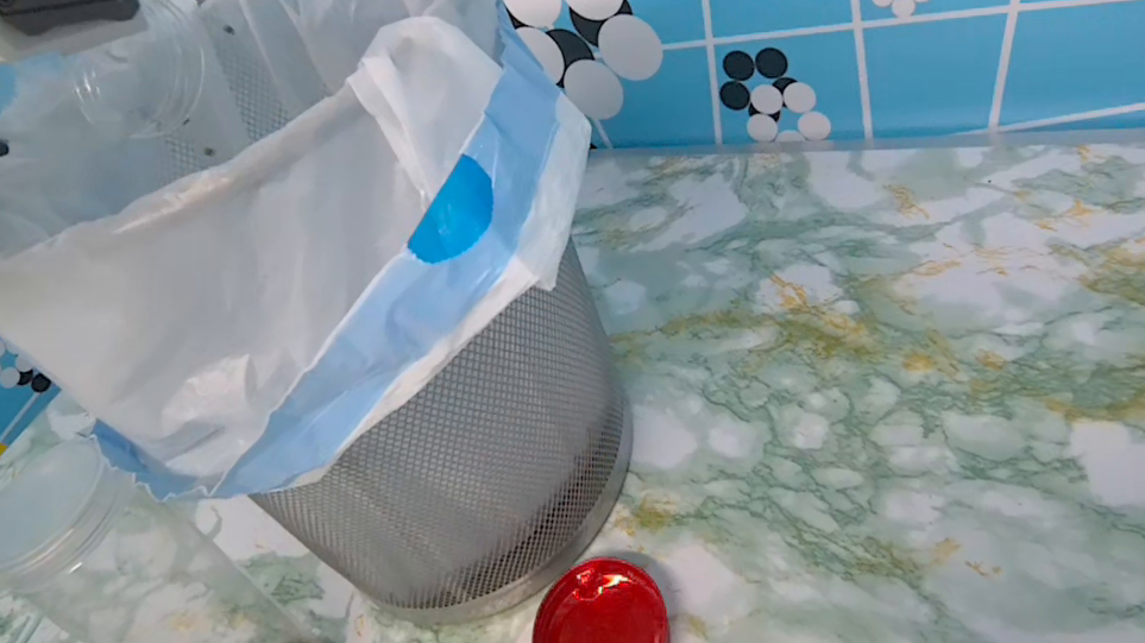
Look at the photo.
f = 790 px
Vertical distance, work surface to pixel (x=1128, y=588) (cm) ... 0
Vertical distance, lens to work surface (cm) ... 36
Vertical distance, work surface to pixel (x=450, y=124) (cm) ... 25
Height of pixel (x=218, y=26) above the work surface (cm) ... 25
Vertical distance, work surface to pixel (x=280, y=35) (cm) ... 24
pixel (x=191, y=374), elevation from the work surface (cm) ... 22
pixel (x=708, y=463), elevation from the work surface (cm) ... 0
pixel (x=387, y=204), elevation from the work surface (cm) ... 24
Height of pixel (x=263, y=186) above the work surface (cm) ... 26
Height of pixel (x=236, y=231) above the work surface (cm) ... 25
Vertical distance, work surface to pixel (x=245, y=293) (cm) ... 24
